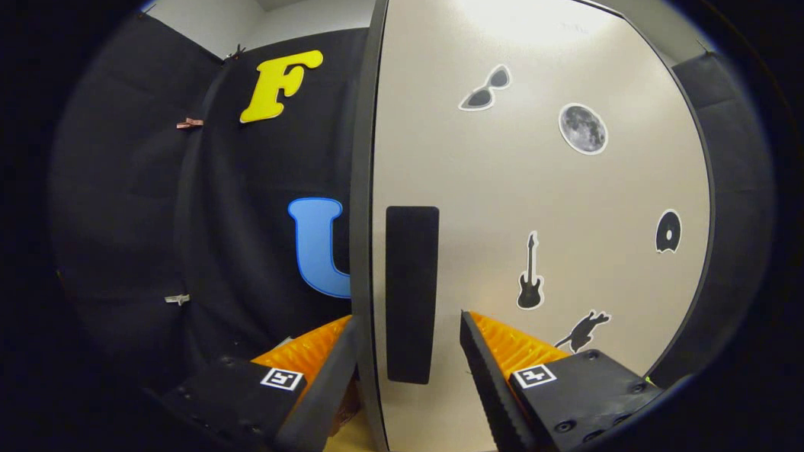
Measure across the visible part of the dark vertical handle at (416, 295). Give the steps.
Physical size ≈ 3.3 cm
Edges: (385, 295), (436, 295)
Size in pixels = 436 - 385 = 51 px
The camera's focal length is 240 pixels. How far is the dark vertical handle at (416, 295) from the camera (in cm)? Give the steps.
Distance from the camera = focal length × physical size / size in pixels = 240 × 3.3 / 51 = 15.5 cm
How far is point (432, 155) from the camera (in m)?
0.161
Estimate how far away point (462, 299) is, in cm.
15.0
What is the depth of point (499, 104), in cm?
15.6
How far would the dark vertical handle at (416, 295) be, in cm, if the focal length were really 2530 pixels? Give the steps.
Distance from the camera = focal length × physical size / size in pixels = 2530 × 3.3 / 51 = 163.7 cm
